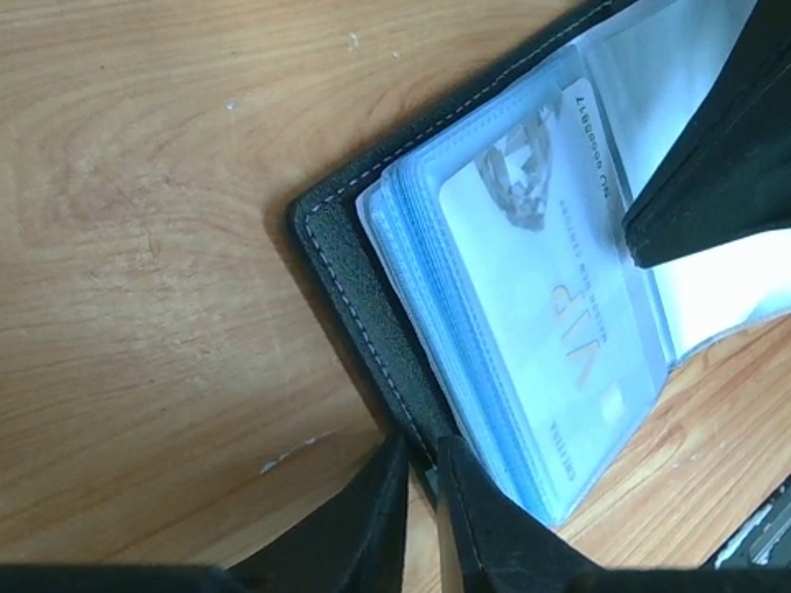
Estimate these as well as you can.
The straight-line distance between the gripper tips and the pale credit card at x=533, y=203 is 5.7 cm.
